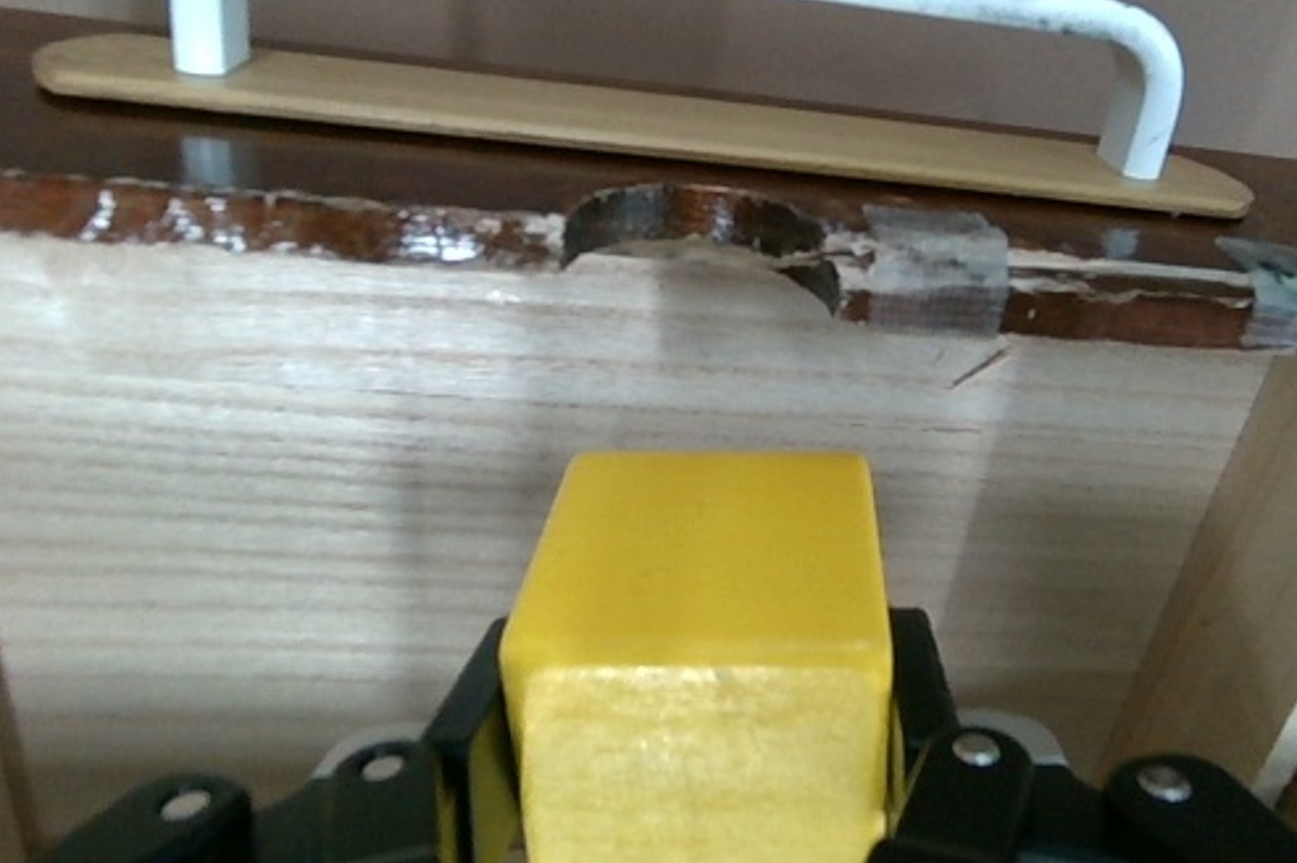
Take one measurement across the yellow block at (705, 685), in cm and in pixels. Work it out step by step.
Physical size ≈ 4.8 cm
Edge pixels: (506, 685), (890, 685)
Size in the image = 890 - 506 = 384 px
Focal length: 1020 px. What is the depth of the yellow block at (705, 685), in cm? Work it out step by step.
Distance from the camera = focal length × physical size / size in the image = 1020 × 4.8 / 384 = 12.8 cm
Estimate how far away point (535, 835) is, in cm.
13.5
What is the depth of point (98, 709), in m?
0.25
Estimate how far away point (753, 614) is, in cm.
13.3
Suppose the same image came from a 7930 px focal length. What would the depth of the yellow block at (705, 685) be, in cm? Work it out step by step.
Distance from the camera = focal length × physical size / size in the image = 7930 × 4.8 / 384 = 99.1 cm
